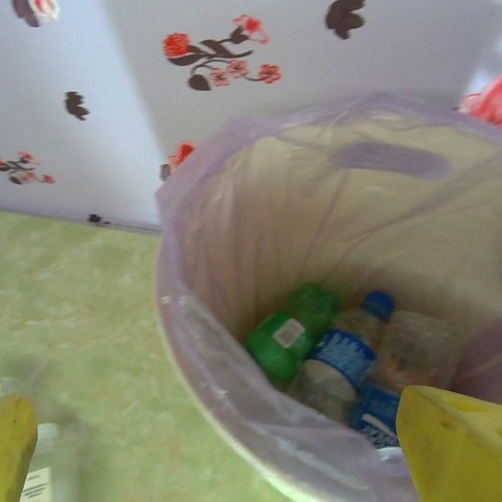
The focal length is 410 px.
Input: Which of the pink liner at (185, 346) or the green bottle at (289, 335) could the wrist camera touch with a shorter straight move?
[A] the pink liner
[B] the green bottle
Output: [A]
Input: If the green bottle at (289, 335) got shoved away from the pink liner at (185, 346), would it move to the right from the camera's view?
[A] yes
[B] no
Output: [A]
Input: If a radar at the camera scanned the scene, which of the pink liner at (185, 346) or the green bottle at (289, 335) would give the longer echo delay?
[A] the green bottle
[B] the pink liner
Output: [A]
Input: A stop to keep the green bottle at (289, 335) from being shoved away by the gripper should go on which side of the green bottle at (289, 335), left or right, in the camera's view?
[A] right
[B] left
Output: [A]
